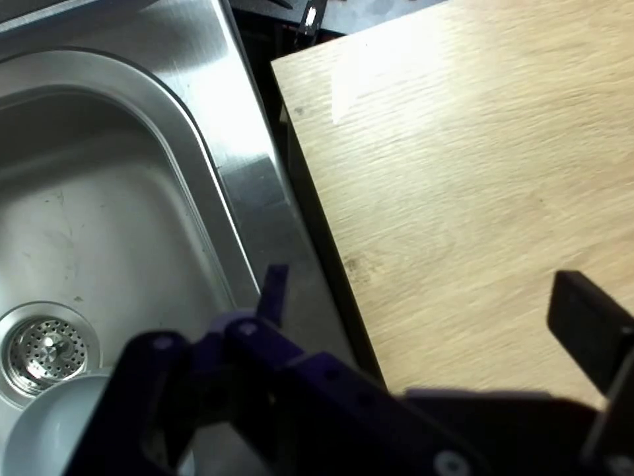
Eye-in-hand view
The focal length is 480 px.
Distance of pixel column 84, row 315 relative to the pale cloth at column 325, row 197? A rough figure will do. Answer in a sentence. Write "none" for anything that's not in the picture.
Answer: none
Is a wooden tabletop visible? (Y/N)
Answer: Y
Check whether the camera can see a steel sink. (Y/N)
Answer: Y
